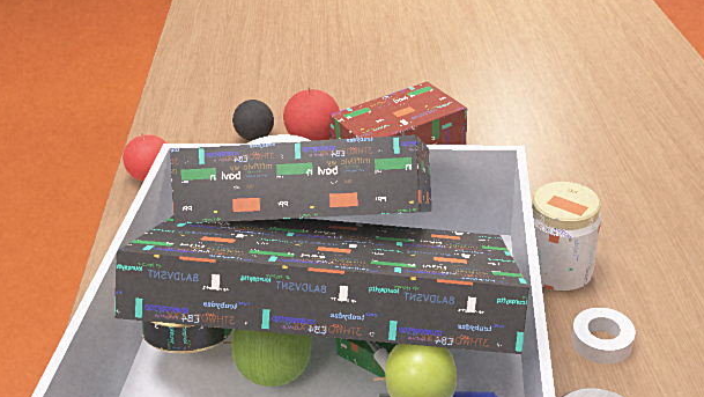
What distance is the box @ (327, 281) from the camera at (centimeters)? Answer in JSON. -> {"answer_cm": 63.6}
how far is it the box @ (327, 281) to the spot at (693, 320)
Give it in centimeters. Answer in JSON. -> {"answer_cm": 42.7}
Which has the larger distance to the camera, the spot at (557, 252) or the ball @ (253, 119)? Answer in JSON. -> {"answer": "ball @ (253, 119)"}
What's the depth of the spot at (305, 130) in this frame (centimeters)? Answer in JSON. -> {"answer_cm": 111.8}
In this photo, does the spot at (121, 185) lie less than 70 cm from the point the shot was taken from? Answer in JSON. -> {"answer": false}
